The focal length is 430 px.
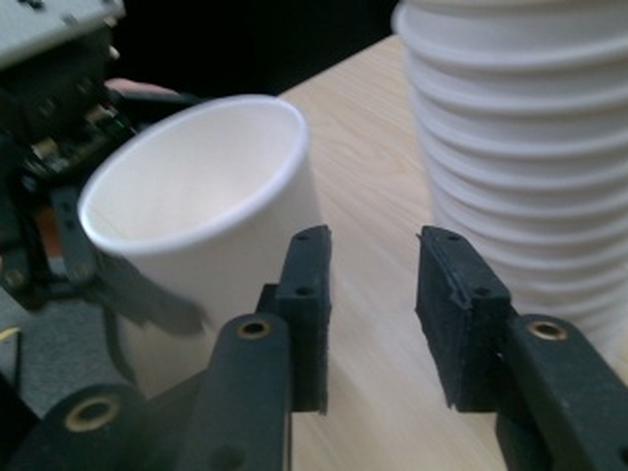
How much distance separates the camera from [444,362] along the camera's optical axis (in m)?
0.088

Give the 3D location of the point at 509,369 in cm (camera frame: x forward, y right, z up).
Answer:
(7.3, 3.4, -2.4)

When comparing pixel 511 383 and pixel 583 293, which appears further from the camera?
pixel 583 293

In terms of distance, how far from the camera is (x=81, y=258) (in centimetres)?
16.2

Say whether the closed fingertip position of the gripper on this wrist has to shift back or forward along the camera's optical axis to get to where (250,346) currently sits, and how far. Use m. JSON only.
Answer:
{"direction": "back", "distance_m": 0.047}

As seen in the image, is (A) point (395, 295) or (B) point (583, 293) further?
(A) point (395, 295)

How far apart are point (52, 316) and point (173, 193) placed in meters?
1.485

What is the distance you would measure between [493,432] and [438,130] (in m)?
0.155

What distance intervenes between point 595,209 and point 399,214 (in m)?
0.204

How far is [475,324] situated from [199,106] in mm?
163

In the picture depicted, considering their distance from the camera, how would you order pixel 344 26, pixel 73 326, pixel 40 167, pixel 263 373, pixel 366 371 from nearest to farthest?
pixel 263 373 → pixel 40 167 → pixel 366 371 → pixel 344 26 → pixel 73 326

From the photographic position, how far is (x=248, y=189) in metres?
0.199

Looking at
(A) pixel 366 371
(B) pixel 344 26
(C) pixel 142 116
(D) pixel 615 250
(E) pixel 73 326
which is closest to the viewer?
(D) pixel 615 250

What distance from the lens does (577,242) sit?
5.08 inches

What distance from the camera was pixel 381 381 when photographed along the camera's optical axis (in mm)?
236

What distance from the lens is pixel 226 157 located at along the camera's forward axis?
19.6cm

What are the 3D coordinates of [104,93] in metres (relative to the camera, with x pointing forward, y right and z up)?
(0.195, -0.093, 0.064)

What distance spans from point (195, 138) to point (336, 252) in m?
0.149

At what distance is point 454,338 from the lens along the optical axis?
81mm

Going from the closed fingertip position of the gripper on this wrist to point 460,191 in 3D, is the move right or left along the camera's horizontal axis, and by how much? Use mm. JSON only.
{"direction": "right", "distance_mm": 34}

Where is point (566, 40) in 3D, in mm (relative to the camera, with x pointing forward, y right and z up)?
(91, 56, 43)

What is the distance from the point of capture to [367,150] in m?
0.390

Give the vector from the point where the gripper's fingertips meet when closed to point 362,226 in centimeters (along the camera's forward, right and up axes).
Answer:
(21.3, 2.2, 1.5)

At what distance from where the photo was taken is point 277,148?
0.613ft

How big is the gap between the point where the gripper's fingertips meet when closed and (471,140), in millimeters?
47

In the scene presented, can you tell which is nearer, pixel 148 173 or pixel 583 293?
pixel 583 293
